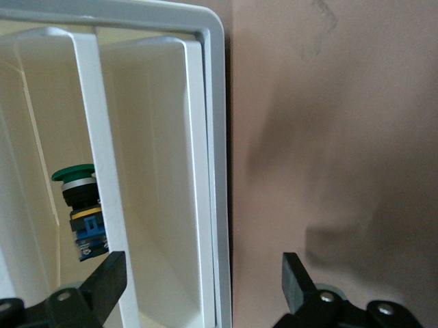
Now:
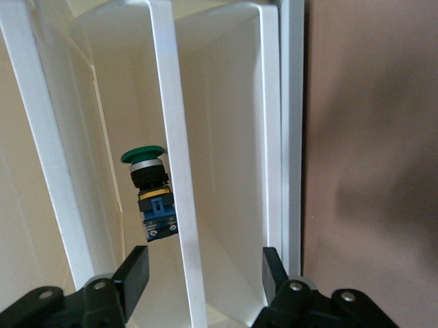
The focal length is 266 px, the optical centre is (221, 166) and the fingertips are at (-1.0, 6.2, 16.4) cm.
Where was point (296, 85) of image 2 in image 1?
[220, 115]
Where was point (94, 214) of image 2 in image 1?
[20, 237]
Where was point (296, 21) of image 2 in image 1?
[217, 60]
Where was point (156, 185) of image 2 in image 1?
[89, 204]
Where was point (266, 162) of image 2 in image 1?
[195, 187]
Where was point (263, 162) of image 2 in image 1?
[193, 187]
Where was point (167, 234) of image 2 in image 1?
[101, 252]
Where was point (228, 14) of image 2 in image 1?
[156, 44]
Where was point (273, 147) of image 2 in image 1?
[201, 173]
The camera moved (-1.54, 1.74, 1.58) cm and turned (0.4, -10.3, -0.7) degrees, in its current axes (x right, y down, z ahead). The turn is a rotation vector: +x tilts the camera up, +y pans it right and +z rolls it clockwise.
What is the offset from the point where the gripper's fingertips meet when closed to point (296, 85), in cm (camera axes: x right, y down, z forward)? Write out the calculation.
Same point in image 1: (220, 115)
Lens distortion: small
With the camera's turn undone = (220, 115) rotated by (-0.4, 10.3, 0.7) degrees = (269, 116)
Disparity in y = 116 - 85 = 31 px
Pixels from centre = 116 - 166 = -50 px
Depth = (focal length * move down - pixels from centre * move ahead) / disparity = (266 * 1.74 - (-50) * 1.58) / 31 = (462.84 - (-79)) / 31 = 541.84 / 31 = 17.5 cm
Right of the camera = (x - centre x) * depth / focal length = (296 - 221) * 17.5 / 266 = 4.9 cm
Down from the camera = (y - centre y) * depth / focal length = (85 - 166) * 17.5 / 266 = -5.3 cm
Offset = (right, down, depth) - fingertips = (4.9, -5.3, 17.5) - (-1.0, 6.2, 16.4) = (5.9, -11.5, 1.1) cm
Would closing now pinch that exact spot? no
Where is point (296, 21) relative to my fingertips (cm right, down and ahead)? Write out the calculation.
Same point in image 1: (217, 60)
Lens distortion: small
With the camera's turn undone = (217, 60) rotated by (-0.4, 10.3, 0.7) degrees = (266, 61)
Disparity in y = 61 - 21 = 40 px
Pixels from centre = 61 - 166 = -105 px
Depth = (focal length * move down - pixels from centre * move ahead) / disparity = (266 * 1.74 - (-105) * 1.58) / 40 = (462.84 - (-165.9)) / 40 = 628.74 / 40 = 15.7 cm
Right of the camera: about 4.5 cm
Down from the camera: about -8.7 cm
Offset = (right, down, depth) - fingertips = (4.5, -8.7, 15.7) - (-1.0, 6.2, 16.4) = (5.5, -14.9, -0.7) cm
Would closing now pinch that exact spot? no
